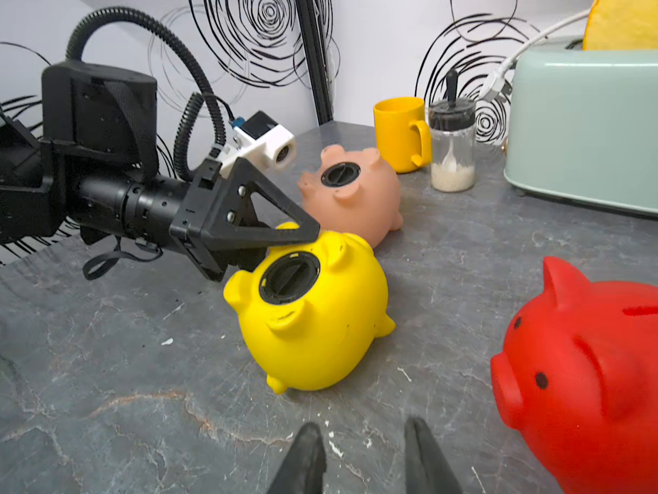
Estimate how much forward motion is left before the fingertips come level with the yellow piggy bank near <309, 305>. 12.5 cm
How far should you strafe to line up with the yellow piggy bank near <309, 305>? left: 3.5 cm
Operator question: is the red piggy bank near <628, 391> to the gripper's left in this view? nope
How far should the end effector advance along its axis to be level with the red piggy bank near <628, 391>? 4.4 cm
